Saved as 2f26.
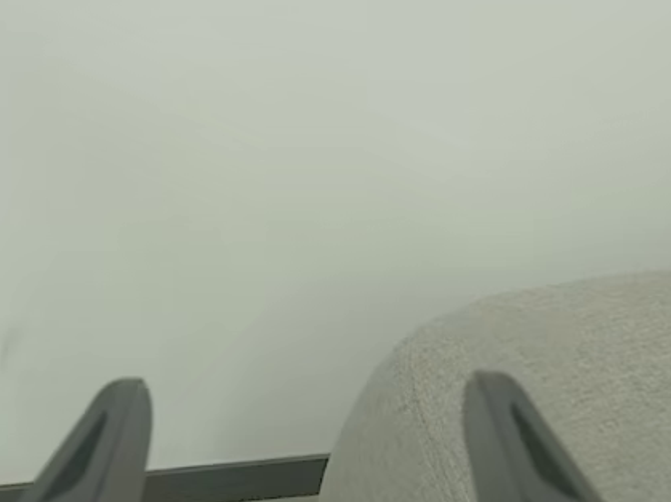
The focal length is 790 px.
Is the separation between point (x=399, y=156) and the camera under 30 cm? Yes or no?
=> No.
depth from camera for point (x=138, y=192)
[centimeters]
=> Close to 55.8 cm.
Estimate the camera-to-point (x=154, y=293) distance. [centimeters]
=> Roughly 59.6 cm.
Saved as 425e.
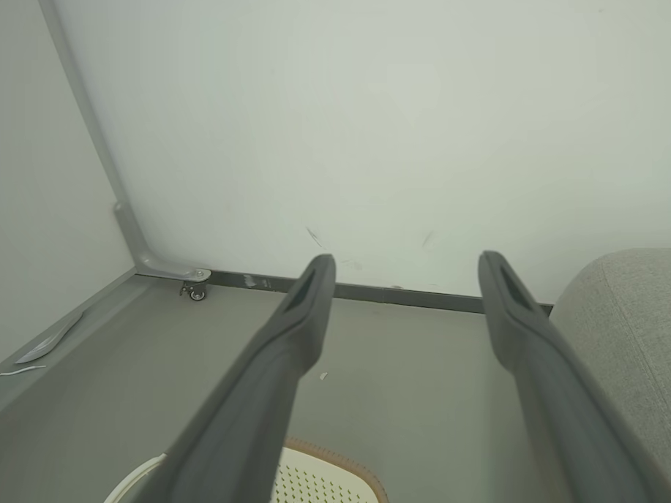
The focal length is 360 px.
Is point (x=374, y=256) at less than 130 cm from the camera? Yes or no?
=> Yes.
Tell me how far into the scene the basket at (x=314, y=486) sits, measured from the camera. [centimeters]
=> Estimated at 47.4 cm.
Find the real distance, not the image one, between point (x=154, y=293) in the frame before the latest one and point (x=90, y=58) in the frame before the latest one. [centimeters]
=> Straight line: 17.5 cm.
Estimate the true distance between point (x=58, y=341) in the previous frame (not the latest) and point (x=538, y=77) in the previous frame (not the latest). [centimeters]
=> Roughly 39.9 cm in a straight line.
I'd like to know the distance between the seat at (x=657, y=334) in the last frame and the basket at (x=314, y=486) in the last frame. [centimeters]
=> Roughly 43.6 cm.
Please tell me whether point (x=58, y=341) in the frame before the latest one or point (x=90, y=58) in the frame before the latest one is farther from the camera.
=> Point (x=58, y=341) in the frame before the latest one, by depth.
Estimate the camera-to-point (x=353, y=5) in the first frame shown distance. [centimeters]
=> That's 53.3 cm.
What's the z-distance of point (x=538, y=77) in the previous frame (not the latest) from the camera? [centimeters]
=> About 58.1 cm.
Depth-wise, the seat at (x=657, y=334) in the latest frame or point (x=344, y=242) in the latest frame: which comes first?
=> The seat at (x=657, y=334) in the latest frame is in front.
